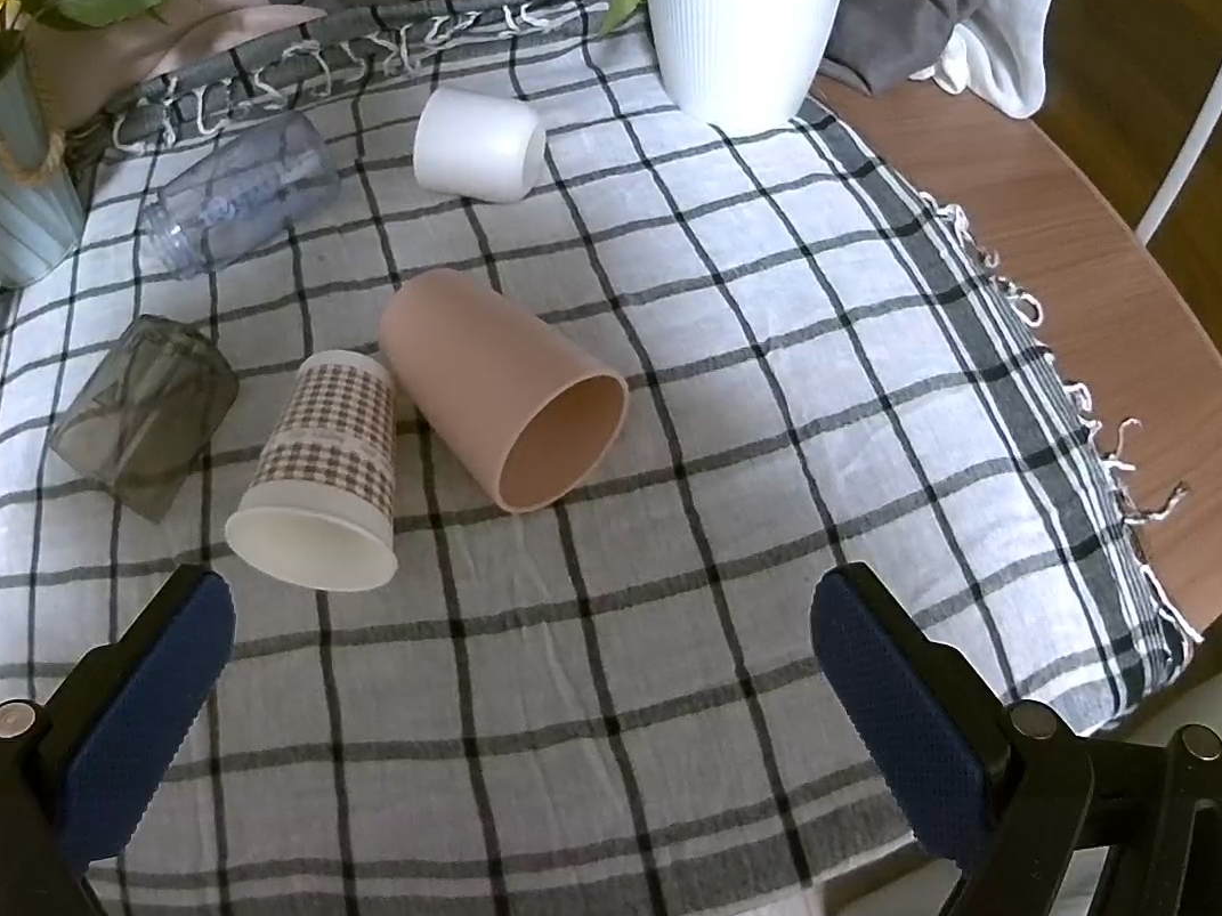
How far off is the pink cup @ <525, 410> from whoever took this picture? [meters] Approximately 0.268 meters.
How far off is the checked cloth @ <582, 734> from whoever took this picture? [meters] Approximately 0.258 meters.
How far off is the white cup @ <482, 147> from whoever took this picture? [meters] Approximately 0.395 meters.
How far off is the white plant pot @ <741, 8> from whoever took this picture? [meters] Approximately 0.372 meters.
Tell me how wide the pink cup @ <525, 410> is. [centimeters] Approximately 6.7 centimeters.
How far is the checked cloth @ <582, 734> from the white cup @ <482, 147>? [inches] Approximately 12.3 inches.
